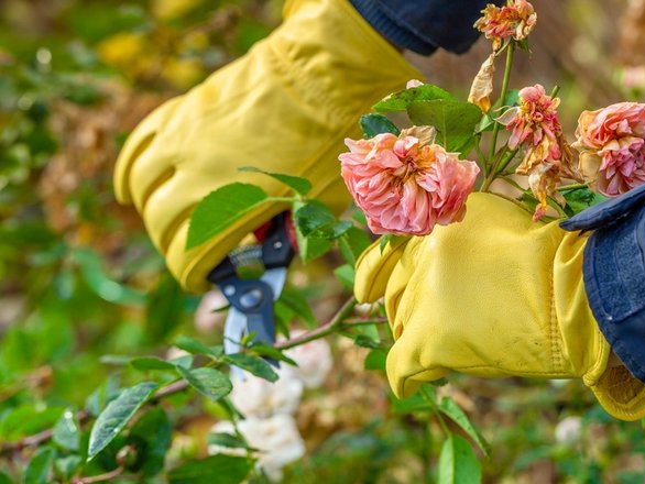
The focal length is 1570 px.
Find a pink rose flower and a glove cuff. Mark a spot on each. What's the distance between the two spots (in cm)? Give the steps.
Pink rose flower: pixel (406, 183), depth ≈ 79.5 cm
Glove cuff: pixel (593, 341), depth ≈ 81.9 cm
Offset in the image plane ≈ 12.7 cm
Depth offset = 81.9 - 79.5 = 2.4 cm
Straight-line distance = √(offset in the image plane² + depth offset²) = √(12.7² + 2.4²) = 12.9 cm
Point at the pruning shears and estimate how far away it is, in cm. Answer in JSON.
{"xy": [254, 285], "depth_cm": 104.5}
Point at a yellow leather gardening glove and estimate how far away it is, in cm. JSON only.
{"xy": [495, 306], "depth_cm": 82.4}
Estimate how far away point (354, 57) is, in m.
1.06
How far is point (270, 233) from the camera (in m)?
1.05
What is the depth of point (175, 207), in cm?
105.8
